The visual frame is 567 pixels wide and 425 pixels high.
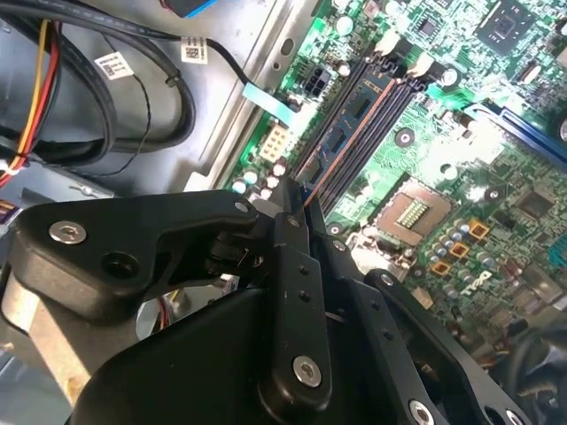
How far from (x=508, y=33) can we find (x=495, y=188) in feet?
0.301

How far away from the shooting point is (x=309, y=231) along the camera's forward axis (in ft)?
0.445

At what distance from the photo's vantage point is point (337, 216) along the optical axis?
0.771 feet

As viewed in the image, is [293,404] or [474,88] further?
[474,88]

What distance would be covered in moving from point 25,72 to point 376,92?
0.658 feet

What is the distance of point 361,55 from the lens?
0.185 metres

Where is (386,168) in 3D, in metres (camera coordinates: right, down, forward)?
(0.065, -0.027, 0.218)

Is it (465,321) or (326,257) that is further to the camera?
(465,321)

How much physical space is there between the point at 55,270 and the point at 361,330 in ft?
0.211

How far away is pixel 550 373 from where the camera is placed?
0.685 ft

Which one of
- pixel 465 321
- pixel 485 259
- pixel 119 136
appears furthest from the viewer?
pixel 465 321

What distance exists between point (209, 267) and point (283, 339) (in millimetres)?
47

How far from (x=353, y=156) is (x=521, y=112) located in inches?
3.92

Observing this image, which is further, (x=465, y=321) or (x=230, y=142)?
(x=465, y=321)

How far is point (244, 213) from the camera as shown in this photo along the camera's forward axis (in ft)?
0.374

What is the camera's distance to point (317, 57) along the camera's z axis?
18.7cm

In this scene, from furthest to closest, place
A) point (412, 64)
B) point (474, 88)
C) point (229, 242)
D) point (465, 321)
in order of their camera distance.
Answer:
point (465, 321) > point (474, 88) > point (412, 64) > point (229, 242)

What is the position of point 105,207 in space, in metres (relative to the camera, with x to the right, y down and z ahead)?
(-0.041, -0.001, 0.080)

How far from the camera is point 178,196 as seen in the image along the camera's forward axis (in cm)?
10.0

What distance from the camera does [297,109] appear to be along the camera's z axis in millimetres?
193

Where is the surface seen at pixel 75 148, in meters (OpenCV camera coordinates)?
(-0.119, -0.037, 0.200)

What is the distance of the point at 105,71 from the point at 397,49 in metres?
0.160

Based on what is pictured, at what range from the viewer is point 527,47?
0.184 metres
